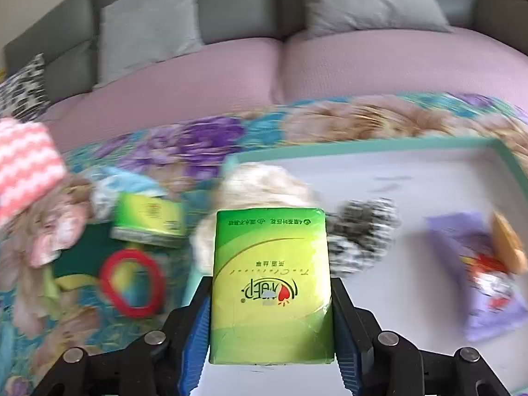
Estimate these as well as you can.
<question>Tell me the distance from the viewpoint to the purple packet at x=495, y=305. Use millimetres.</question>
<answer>138</answer>
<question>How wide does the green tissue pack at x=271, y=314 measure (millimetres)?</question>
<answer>44</answer>
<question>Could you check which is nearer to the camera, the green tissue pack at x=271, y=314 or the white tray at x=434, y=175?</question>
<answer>green tissue pack</answer>
